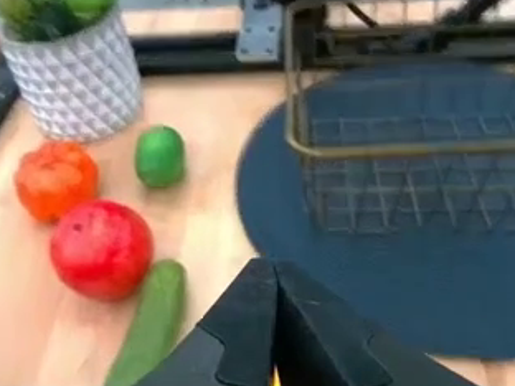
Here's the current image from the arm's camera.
If objects were handed over in order from the top of the image to the bottom, which of the lime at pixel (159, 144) or the cucumber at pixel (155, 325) would be handed over last?
the cucumber
Pushing it toward the image centre, which direction does the lime go: left or right?
right
Where should a text box go to avoid covering the lime, left or right?
right
Suppose the cucumber gets nudged to the left in the picture; would it end up more centred?
no
